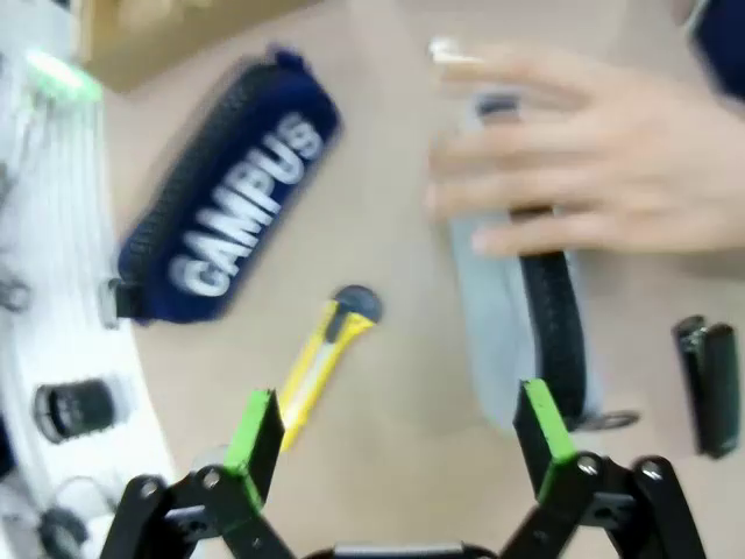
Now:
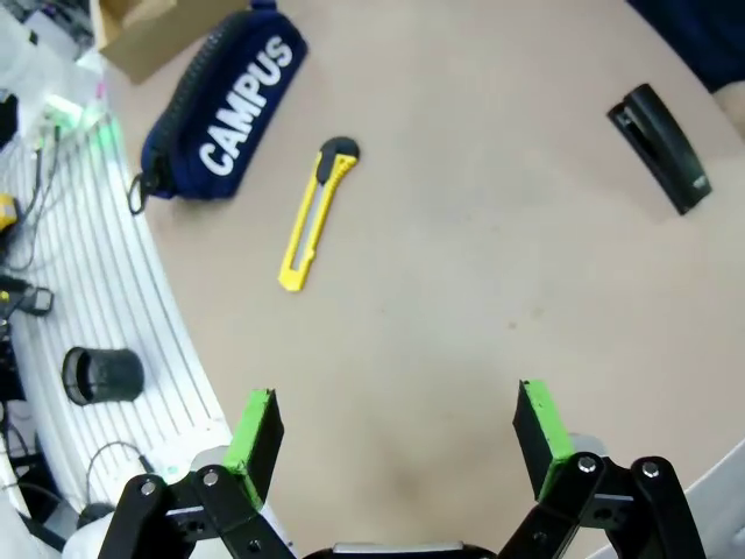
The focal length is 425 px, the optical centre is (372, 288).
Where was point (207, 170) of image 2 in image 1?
[193, 292]
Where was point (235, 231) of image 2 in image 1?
[221, 357]
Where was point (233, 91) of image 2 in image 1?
[234, 189]
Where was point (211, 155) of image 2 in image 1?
[200, 273]
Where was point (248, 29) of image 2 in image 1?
[267, 114]
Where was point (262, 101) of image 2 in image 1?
[274, 206]
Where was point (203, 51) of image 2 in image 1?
[204, 138]
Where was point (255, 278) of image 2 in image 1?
[237, 418]
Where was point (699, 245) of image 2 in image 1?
[700, 481]
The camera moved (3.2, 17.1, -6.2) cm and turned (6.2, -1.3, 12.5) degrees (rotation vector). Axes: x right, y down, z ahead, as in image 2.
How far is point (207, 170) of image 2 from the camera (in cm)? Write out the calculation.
In image 1: (193, 292)
Lens distortion: too large to triangulate
Estimated depth: about 35.9 cm
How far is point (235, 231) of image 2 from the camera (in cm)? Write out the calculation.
In image 1: (221, 357)
Lens distortion: too large to triangulate
Estimated depth: about 38.8 cm
